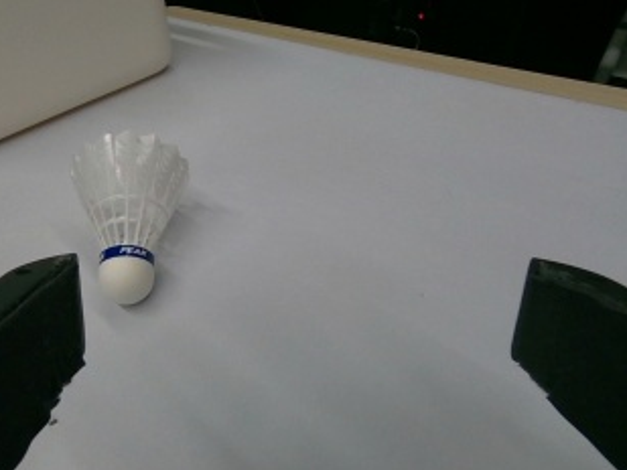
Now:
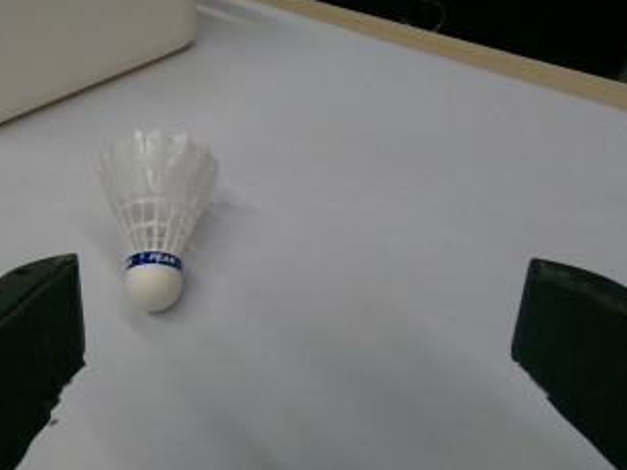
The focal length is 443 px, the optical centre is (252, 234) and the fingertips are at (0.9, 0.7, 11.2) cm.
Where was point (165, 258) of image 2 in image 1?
[136, 250]
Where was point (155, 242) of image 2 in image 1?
[126, 236]
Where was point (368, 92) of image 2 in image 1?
[341, 101]
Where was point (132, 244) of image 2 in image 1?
[104, 239]
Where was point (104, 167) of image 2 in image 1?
[76, 171]
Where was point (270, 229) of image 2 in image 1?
[243, 226]
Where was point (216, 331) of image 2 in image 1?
[188, 320]
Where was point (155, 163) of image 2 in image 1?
[123, 161]
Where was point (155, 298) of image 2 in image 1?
[126, 291]
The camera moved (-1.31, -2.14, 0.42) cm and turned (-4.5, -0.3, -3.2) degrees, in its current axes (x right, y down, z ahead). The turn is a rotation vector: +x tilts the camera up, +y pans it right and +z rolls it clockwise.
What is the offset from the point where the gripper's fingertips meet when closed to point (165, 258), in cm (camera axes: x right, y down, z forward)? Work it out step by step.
In image 1: (136, 250)
Lens distortion: small
Corrected for the turn = (136, 250) rotated by (4.5, 0.3, 3.2) degrees = (139, 209)
Shift in y = 209 - 258 = -49 px
Pixels from centre = 209 - 234 = -25 px
Depth = (focal length · move down - pixels from centre · move ahead) / shift = (443 · (-2.14) - (-25) · 0.42) / (-49) = (-948.02 - (-10.5)) / (-49) = -937.52 / (-49) = 19.1 cm
Right of the camera = (x - centre x) · depth / focal length = (165 - 252) · 19.1 / 443 = -3.8 cm
Down from the camera = (y - centre y) · depth / focal length = (258 - 234) · 19.1 / 443 = 1.0 cm
Offset = (right, down, depth) - fingertips = (-3.8, 1.0, 19.1) - (0.9, 0.7, 11.2) = (-4.7, 0.3, 7.9) cm
Between the fingers? no
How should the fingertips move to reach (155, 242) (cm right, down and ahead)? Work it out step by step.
In image 1: (126, 236)
Lens distortion: small
Corrected for the turn = (126, 236) rotated by (4.5, 0.3, 3.2) degrees = (129, 194)
Shift in y = 194 - 242 = -48 px
Pixels from centre = 194 - 234 = -40 px
Depth = (focal length · move down - pixels from centre · move ahead) / shift = (443 · (-2.14) - (-40) · 0.42) / (-48) = (-948.02 - (-16.8)) / (-48) = -931.22 / (-48) = 19.4 cm
Right of the camera = (x - centre x) · depth / focal length = (155 - 252) · 19.4 / 443 = -4.2 cm
Down from the camera = (y - centre y) · depth / focal length = (242 - 234) · 19.4 / 443 = 0.4 cm
Offset = (right, down, depth) - fingertips = (-4.2, 0.4, 19.4) - (0.9, 0.7, 11.2) = (-5.1, -0.3, 8.2) cm
Between the fingers? no
